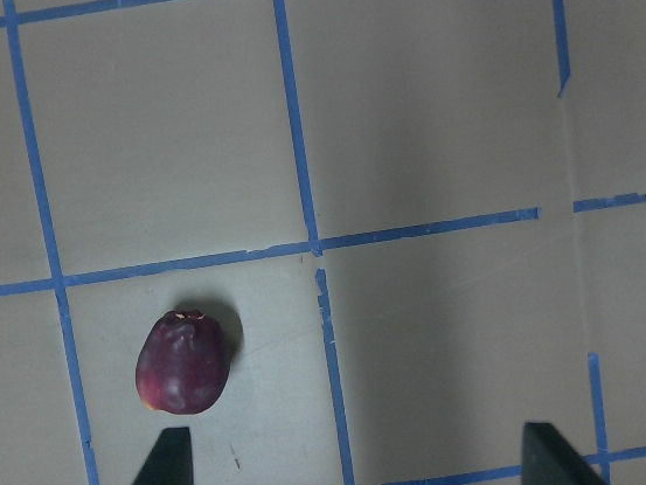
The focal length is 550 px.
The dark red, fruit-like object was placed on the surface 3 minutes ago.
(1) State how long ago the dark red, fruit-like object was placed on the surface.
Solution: It was placed there 3 minutes ago.
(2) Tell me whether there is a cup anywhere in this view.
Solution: No, there is no cup in this view.
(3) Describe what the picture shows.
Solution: A dark reddish-purple, fruit-like object sits on a pale surface marked with a grid of blue lines, with two dark gripper tips showing at the bottom edge.
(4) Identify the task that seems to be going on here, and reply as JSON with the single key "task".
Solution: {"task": "possibly approaching or picking up the dark red fruit-like object"}
(5) Can you tell how far the maroon apple at (181, 364) is from the camera?
Solution: approx. 17.4 inches
